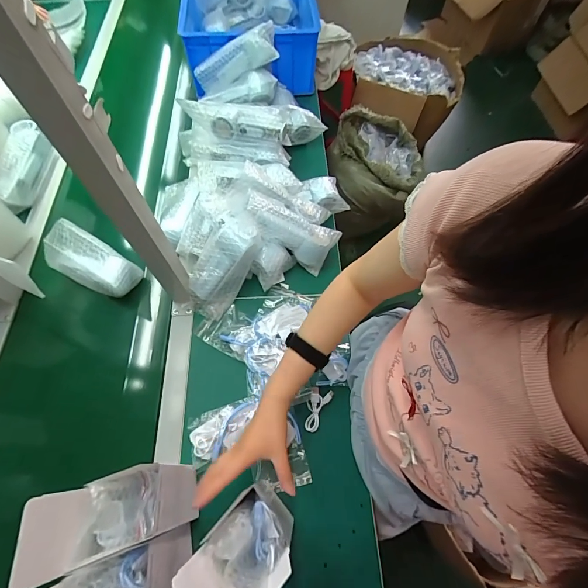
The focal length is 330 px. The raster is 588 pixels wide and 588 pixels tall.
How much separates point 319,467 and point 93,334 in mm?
674

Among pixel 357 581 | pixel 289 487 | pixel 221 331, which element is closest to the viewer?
pixel 289 487

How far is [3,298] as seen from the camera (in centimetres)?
61.3

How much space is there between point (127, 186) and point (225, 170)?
0.309 metres

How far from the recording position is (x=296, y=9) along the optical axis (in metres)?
0.996

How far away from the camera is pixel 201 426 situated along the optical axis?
532 millimetres

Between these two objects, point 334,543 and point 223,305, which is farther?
point 223,305

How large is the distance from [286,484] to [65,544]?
8.78 inches

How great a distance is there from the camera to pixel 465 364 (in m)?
0.241

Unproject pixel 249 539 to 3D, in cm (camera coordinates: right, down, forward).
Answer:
(-4.7, 26.3, 35.0)

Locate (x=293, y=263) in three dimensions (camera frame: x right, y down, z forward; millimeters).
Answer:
(-2, -62, 675)

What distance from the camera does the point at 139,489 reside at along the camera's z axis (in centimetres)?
39.1

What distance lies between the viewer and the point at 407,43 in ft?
5.185

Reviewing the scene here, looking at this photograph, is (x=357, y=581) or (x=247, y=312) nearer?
(x=357, y=581)

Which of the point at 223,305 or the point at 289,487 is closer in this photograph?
the point at 289,487

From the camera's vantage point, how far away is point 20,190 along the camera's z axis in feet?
2.283

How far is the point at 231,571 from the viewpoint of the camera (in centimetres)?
31.9

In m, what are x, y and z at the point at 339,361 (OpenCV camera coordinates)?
(0.082, 0.120, 0.582)

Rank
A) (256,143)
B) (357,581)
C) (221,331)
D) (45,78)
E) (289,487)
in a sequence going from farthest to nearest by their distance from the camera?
(256,143) → (221,331) → (357,581) → (289,487) → (45,78)

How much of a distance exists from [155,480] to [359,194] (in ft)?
3.746

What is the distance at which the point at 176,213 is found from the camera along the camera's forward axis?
0.673m

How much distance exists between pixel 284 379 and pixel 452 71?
178.6cm

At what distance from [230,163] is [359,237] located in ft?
3.103
